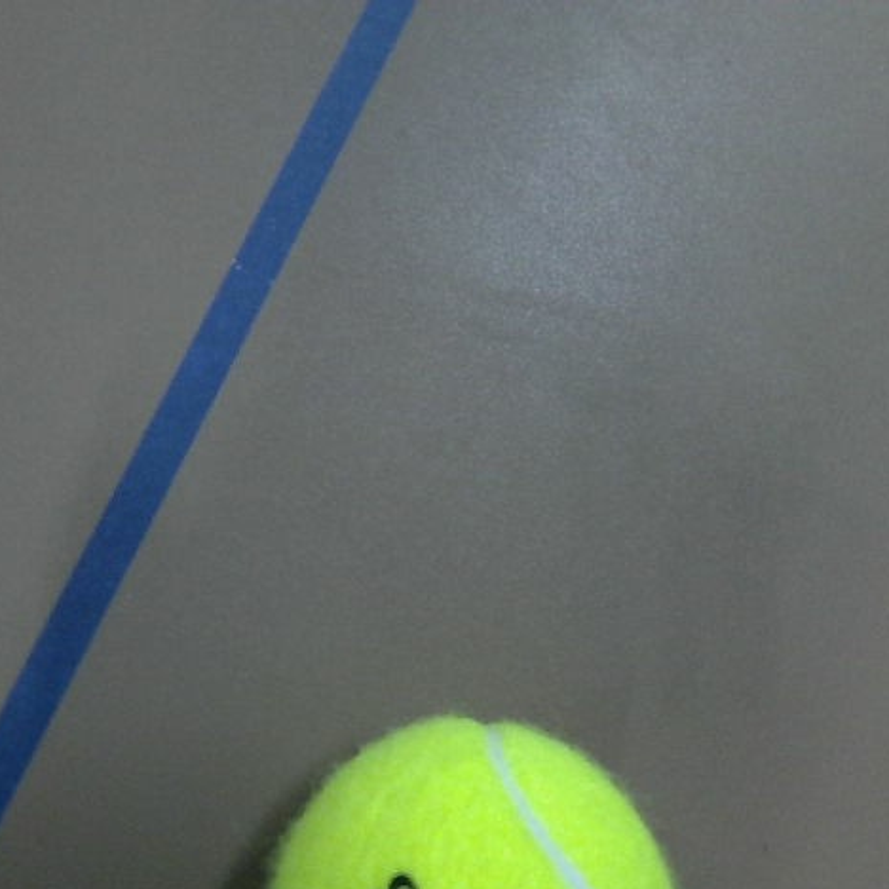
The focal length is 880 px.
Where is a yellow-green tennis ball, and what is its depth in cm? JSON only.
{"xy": [454, 815], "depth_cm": 13.3}
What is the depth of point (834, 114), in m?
0.21
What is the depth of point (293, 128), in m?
0.20
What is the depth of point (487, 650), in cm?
19.0
